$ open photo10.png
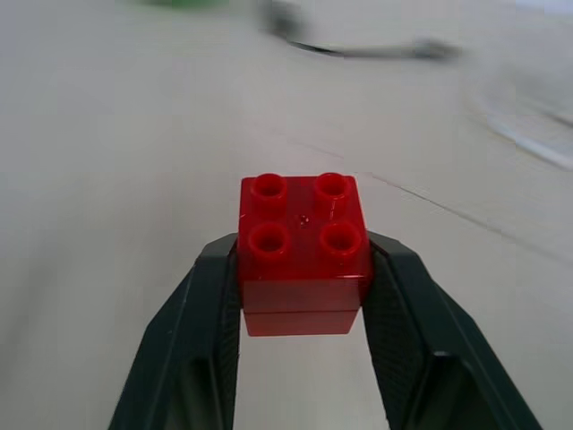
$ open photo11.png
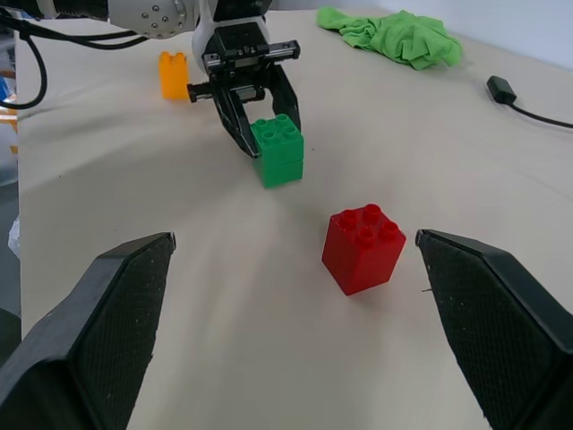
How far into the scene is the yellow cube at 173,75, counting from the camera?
~373 mm
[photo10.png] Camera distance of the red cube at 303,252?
~82 mm
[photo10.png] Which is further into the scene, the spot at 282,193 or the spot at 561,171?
The spot at 561,171
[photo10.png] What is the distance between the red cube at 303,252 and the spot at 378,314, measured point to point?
~21 mm
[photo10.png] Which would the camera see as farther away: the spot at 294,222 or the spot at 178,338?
The spot at 294,222
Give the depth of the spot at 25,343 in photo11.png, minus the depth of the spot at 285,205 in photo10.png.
-32 mm
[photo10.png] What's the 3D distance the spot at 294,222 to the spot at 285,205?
~5 mm
